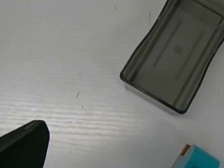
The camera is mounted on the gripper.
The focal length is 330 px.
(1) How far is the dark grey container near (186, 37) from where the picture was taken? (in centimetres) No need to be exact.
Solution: Around 42 cm
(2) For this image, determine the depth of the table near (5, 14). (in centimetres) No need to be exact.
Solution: Around 43 cm
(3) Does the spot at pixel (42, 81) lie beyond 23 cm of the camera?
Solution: Yes
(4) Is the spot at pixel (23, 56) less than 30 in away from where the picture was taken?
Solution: Yes
